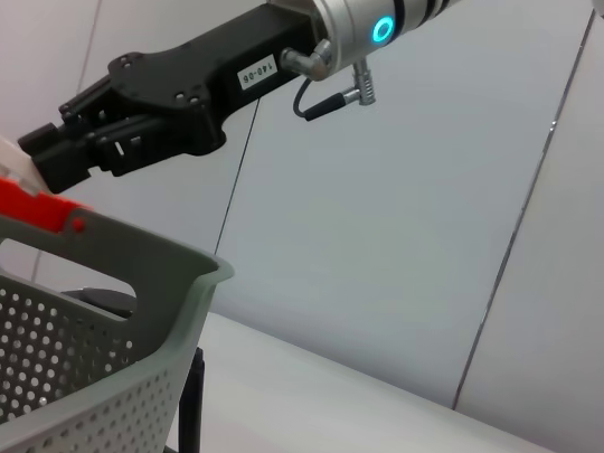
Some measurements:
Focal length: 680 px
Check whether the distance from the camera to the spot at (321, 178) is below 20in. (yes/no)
No
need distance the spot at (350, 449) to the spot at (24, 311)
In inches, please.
13.7in
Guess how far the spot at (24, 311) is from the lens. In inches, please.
18.1in
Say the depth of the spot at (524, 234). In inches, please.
34.6in
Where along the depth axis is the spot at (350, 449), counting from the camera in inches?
26.1in
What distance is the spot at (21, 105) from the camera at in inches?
25.1in
